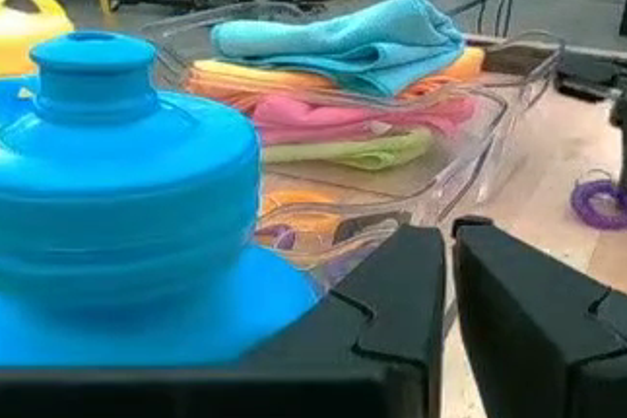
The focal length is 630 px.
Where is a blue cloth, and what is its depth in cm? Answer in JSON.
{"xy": [377, 47], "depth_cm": 40.5}
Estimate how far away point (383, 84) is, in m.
0.404
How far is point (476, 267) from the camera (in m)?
0.087
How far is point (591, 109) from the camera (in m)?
0.540
